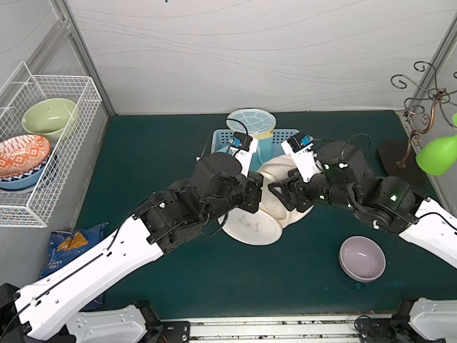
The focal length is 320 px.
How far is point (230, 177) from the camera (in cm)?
48.9
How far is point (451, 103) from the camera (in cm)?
82.1
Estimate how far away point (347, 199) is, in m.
0.539
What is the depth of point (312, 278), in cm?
84.3
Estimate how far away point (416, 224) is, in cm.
46.0
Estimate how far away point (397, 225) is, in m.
0.466
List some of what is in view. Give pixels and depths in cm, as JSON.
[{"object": "green plastic wine glass", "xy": [439, 155], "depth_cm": 81.5}]
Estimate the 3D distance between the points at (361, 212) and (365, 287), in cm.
44.4
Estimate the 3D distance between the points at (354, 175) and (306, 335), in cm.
49.7
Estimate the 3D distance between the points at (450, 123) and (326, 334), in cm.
59.1
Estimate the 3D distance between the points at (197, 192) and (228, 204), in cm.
5.3
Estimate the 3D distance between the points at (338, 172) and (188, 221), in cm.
24.7
